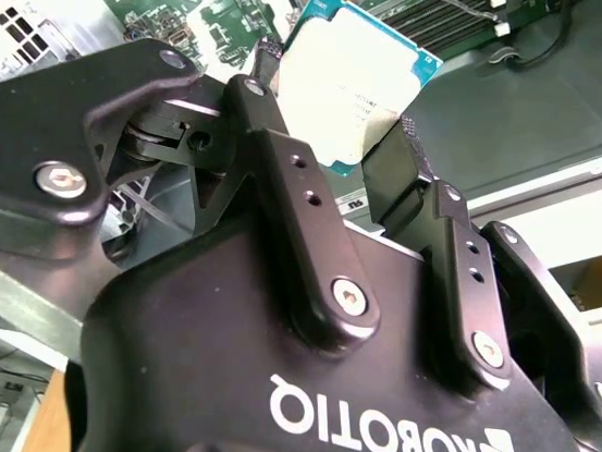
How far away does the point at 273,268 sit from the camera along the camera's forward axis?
8.0 cm

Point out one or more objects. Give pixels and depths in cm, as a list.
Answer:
- cpu [355,73]: 14.2 cm

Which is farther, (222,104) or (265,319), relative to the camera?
(222,104)

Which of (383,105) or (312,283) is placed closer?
(312,283)

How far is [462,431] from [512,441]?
0.040 feet

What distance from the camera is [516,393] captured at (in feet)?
0.292

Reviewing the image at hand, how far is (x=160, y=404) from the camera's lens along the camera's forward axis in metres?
0.055

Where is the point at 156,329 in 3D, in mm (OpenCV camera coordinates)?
(-21, 15, 61)

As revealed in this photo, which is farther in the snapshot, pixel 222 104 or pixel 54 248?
pixel 222 104

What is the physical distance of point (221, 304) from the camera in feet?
0.226

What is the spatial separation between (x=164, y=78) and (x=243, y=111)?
20mm

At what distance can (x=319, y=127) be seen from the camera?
0.490ft

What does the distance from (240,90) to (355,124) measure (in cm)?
5.3

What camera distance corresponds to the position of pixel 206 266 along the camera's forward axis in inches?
2.86

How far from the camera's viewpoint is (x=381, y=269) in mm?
95

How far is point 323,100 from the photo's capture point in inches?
5.71

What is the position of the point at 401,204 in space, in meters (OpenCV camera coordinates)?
(0.033, -0.007, 0.143)

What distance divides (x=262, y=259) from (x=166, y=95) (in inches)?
2.09
